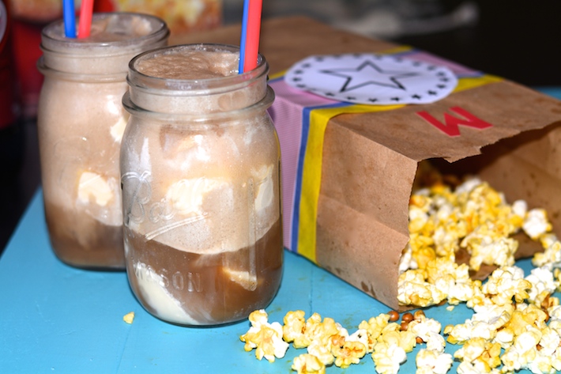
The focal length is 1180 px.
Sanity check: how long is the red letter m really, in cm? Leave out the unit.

3.8

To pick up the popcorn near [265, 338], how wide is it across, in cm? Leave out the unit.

2.0

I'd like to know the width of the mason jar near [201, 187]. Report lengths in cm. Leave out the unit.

7.2

